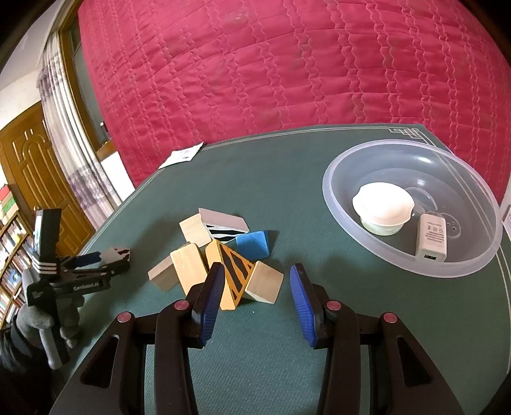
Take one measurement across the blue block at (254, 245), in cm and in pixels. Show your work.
Real span ≈ 3.2 cm
Opposite edges: (236, 248), (268, 244)
Span in pixels = √((268 - 236)² + (248 - 244)²) = 32 px
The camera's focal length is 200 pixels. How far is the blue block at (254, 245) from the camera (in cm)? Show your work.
Depth = focal length · real span / span in pixels = 200 · 3.2 / 32 = 20.0 cm
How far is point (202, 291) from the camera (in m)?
0.085
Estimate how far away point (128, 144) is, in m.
0.715
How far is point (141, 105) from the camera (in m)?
0.567
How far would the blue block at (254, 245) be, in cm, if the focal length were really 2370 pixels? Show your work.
Depth = focal length · real span / span in pixels = 2370 · 3.2 / 32 = 237.0 cm
